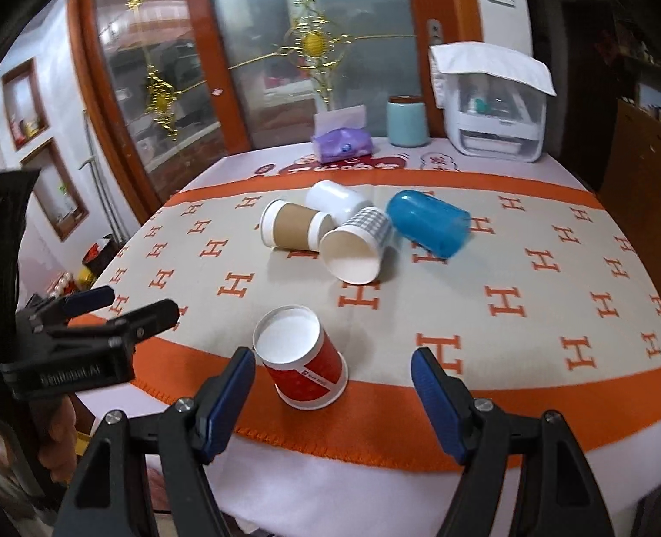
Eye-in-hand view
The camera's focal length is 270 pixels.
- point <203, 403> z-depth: 79 mm
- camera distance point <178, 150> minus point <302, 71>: 354 mm
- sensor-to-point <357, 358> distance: 250 mm
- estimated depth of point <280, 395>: 228 mm
